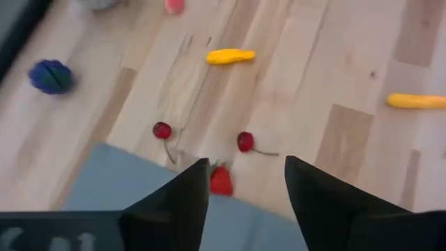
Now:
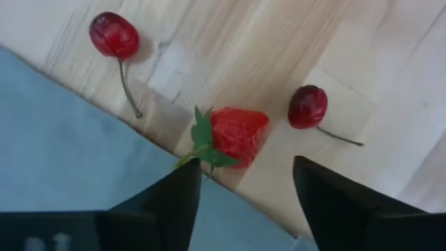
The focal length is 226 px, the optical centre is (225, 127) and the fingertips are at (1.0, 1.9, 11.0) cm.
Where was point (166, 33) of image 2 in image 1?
[182, 125]
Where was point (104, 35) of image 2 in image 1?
[158, 131]
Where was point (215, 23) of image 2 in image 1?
[202, 117]
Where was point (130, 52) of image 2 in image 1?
[168, 136]
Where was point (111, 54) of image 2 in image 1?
[160, 138]
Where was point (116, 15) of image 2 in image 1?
[162, 122]
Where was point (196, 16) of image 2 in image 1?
[193, 116]
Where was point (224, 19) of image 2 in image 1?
[205, 114]
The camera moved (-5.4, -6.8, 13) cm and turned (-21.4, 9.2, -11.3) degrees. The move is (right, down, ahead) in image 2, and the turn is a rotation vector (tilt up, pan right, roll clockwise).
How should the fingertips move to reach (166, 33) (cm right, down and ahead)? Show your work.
In image 1: (182, 125)
Lens distortion: small
Corrected for the turn = (182, 125) rotated by (21.4, -9.2, 11.3) degrees = (148, 20)
Disparity in x = 148 - 166 = -18 px
Pixels from centre = 148 - 225 = -77 px
Depth = (focal length * move right - pixels from centre * move ahead) / disparity = (226 * (-5.4) - (-77) * 13) / (-18) = (-1220.4 - (-1001)) / (-18) = -219.4 / (-18) = 12.2 cm
Right of the camera = (x - centre x) * depth / focal length = (166 - 225) * 12.2 / 226 = -3.2 cm
Down from the camera = (y - centre y) * depth / focal length = (33 - 127) * 12.2 / 226 = -5.1 cm
Offset = (right, down, depth) - fingertips = (-3.2, -5.1, 12.2) - (1.0, 1.9, 11.0) = (-4.2, -7.0, 1.2) cm
Would closing now pinch that exact spot? no
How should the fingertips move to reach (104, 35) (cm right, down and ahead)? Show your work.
In image 1: (158, 131)
Lens distortion: small, but the parallax is too slight for a reliable depth
Estimated depth ≈ 10.9 cm
Right of the camera = (x - centre x) * depth / focal length = (104 - 225) * 10.9 / 226 = -5.8 cm
Down from the camera = (y - centre y) * depth / focal length = (35 - 127) * 10.9 / 226 = -4.4 cm
Offset = (right, down, depth) - fingertips = (-5.8, -4.4, 10.9) - (1.0, 1.9, 11.0) = (-6.8, -6.3, -0.1) cm
Would closing now pinch that exact spot? no
